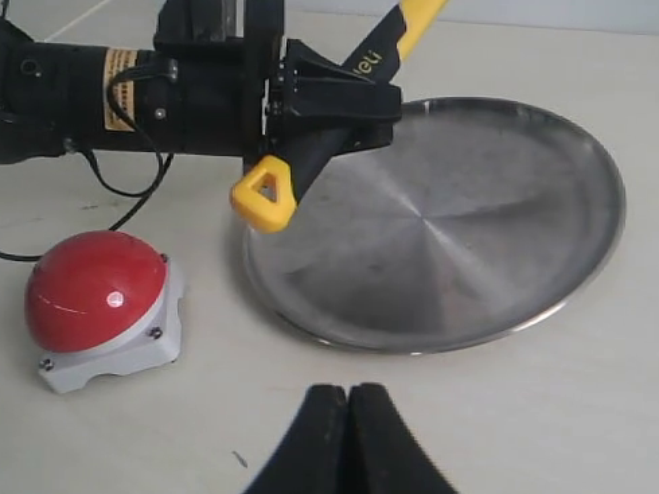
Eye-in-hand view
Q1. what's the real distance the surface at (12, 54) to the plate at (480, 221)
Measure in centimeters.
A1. 29.0

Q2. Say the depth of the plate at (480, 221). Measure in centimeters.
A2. 44.1

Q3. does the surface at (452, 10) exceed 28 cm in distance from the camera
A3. Yes

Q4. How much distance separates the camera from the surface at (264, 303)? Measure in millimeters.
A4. 429

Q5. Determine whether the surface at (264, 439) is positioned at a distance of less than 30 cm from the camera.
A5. No

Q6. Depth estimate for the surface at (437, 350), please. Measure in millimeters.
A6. 368

